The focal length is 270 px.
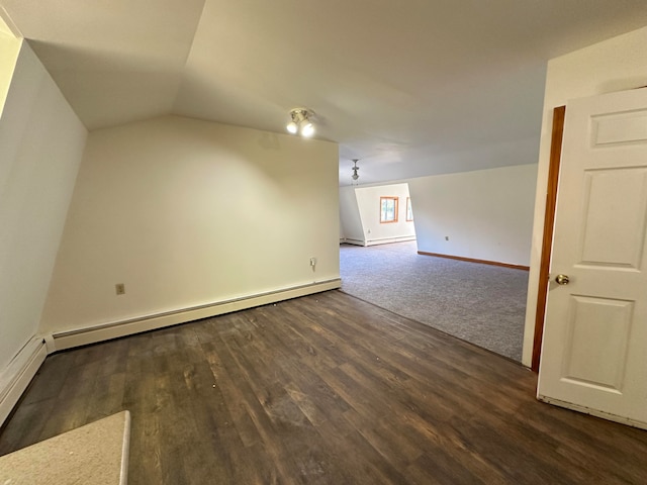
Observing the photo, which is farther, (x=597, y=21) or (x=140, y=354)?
(x=140, y=354)

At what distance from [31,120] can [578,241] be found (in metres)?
3.21

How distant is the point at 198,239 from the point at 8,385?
178 centimetres

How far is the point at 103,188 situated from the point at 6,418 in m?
1.88

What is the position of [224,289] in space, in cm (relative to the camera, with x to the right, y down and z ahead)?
(-123, 59, 334)

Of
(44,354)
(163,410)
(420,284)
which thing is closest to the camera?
(163,410)

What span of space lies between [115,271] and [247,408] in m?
2.03

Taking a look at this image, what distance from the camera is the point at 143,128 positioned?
274cm

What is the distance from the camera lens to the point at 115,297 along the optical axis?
9.02ft

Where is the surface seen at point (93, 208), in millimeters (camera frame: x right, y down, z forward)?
(-2209, -325, 2574)

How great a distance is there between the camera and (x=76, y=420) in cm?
171

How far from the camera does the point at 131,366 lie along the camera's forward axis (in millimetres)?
2303

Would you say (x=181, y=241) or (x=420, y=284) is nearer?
(x=181, y=241)

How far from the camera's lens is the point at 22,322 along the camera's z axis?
2068mm

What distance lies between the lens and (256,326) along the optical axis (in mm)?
2992

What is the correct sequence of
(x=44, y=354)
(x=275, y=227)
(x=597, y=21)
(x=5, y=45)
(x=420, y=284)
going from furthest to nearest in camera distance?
(x=420, y=284), (x=275, y=227), (x=44, y=354), (x=597, y=21), (x=5, y=45)

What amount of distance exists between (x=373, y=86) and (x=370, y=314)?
2411 millimetres

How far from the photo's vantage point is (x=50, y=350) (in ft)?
8.07

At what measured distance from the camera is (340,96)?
2352mm

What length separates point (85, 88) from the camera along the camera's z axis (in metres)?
1.76

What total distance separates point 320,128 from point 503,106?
190 centimetres

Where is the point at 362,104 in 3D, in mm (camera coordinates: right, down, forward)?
(364, -1291, 2508)
